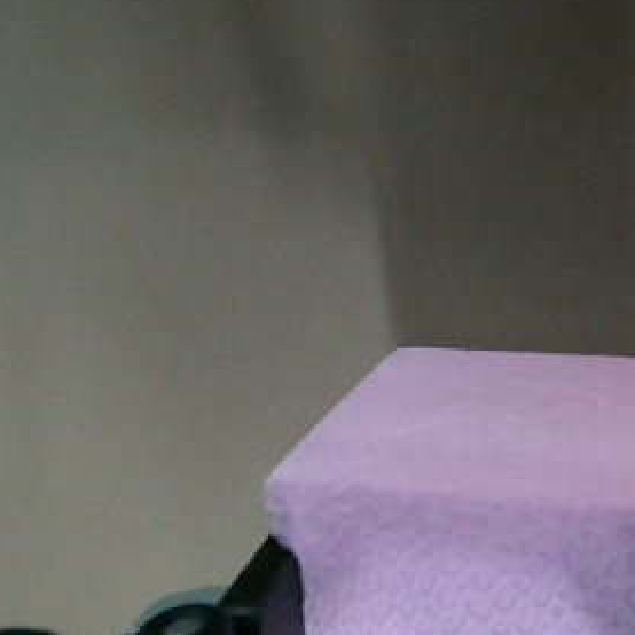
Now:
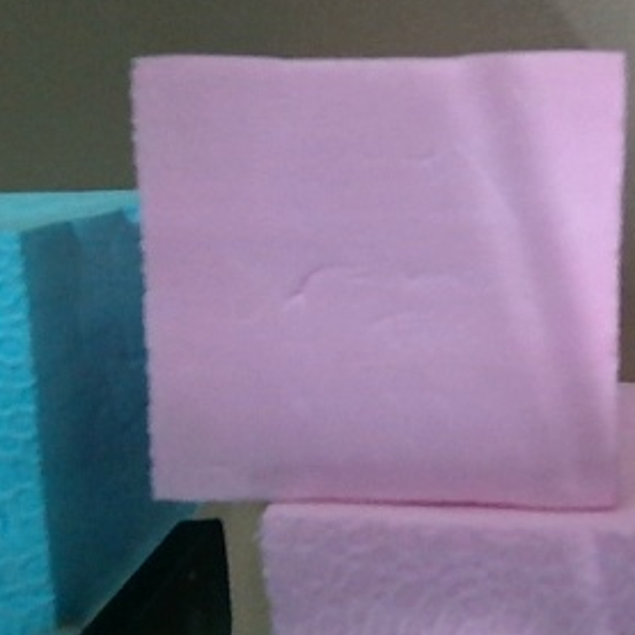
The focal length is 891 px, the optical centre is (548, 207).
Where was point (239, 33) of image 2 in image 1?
out of view
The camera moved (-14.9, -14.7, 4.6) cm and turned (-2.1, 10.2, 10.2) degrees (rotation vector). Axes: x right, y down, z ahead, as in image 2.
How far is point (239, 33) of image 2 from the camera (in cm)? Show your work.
Match in image 1: out of view, so can't triangulate
Depth by eye ≈ 16.9 cm
